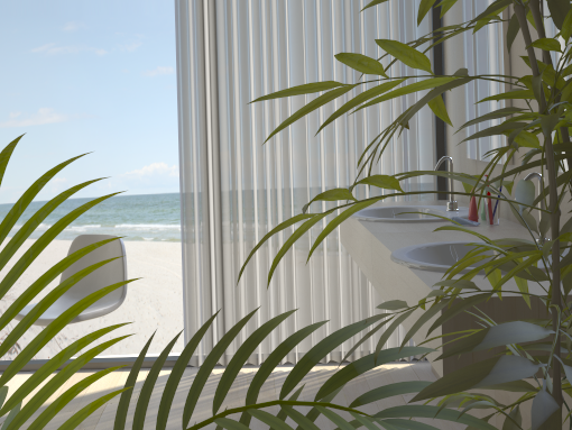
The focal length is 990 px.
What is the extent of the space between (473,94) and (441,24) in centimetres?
82

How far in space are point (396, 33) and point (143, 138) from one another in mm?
10661

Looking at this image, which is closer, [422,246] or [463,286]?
[463,286]

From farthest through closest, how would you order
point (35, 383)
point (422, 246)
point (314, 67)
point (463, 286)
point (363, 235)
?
point (314, 67) > point (363, 235) > point (422, 246) > point (463, 286) > point (35, 383)

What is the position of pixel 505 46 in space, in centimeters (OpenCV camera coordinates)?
(78, -60, 351)

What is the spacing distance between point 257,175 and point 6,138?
10.7 m

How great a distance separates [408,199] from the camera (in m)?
4.69

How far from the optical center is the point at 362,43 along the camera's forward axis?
15.0 ft

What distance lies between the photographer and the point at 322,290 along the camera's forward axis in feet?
15.3

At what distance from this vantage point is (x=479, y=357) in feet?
7.14

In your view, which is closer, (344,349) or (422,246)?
(422,246)

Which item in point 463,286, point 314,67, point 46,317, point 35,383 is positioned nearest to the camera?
point 35,383

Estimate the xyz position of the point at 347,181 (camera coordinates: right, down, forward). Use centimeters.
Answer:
(28, -16, 462)

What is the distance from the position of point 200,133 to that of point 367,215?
3.24 feet

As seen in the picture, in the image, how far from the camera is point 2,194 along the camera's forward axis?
575 inches

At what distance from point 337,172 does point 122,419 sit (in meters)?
3.62

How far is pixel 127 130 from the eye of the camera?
1486 cm

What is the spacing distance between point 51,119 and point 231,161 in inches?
418

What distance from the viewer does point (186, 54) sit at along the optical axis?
453 centimetres

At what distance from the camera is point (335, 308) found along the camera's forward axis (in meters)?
4.69

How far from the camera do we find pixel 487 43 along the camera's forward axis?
12.3 feet

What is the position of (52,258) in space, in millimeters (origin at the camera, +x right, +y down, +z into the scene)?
(-3501, 652, 14860)

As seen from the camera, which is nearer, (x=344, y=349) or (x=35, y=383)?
(x=35, y=383)
